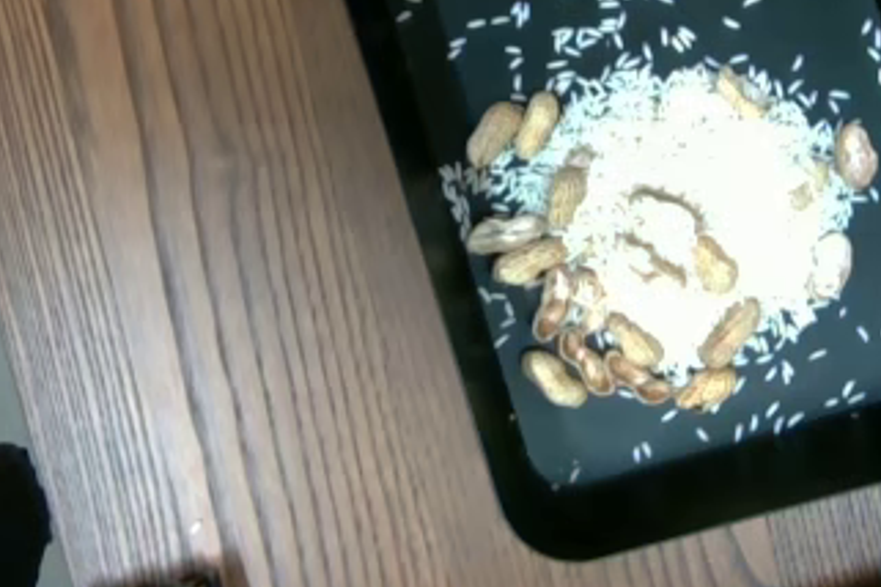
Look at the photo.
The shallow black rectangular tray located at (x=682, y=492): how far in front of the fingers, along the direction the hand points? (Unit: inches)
6.6
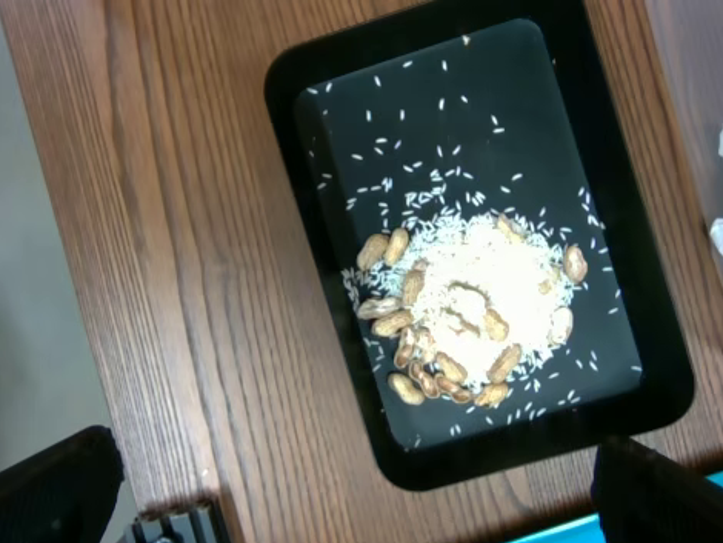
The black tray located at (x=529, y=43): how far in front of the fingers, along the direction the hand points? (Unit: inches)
10.9
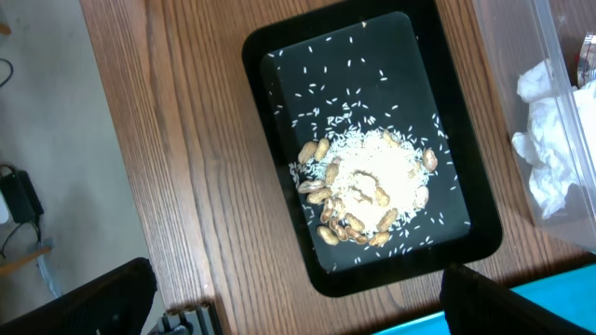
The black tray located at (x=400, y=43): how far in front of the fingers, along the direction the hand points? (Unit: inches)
10.7
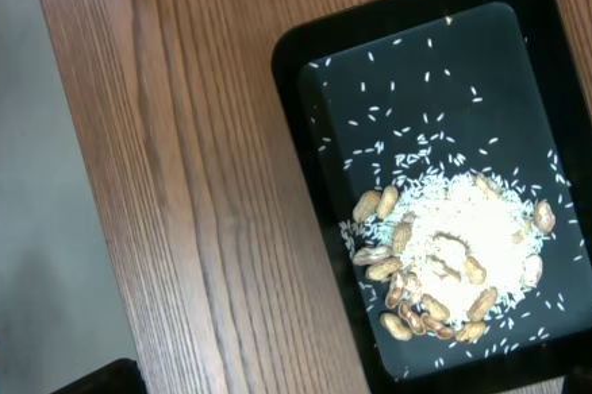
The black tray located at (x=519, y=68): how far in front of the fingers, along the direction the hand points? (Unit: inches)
10.5
